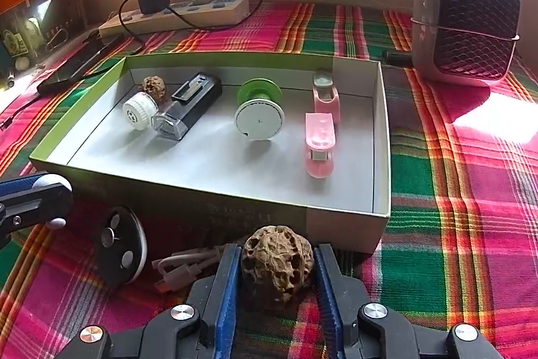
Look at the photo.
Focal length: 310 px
Sliding the green-rimmed box at <225, 181> over to the walnut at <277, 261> would move it in the image in this vertical direction: down.
Along the camera's depth axis, the walnut relative to the small heater is closer.
Moving the walnut over to the small heater requires a horizontal shift in the frame to the right.
the green-rimmed box at <225, 181> is the destination; in depth from the camera, the walnut goes farther
Taking the green-rimmed box at <225, 181> as reference, the small heater appears on the right side in the photo.
Horizontal move in the image needed to bring the plaid cloth at <503, 237> to the walnut: left.
The way the green-rimmed box at <225, 181> must go, vertically in the frame, to land at the plaid cloth at <503, 237> is down.
The green-rimmed box at <225, 181> is the target; the vertical direction the small heater needs to travel in the image is down.
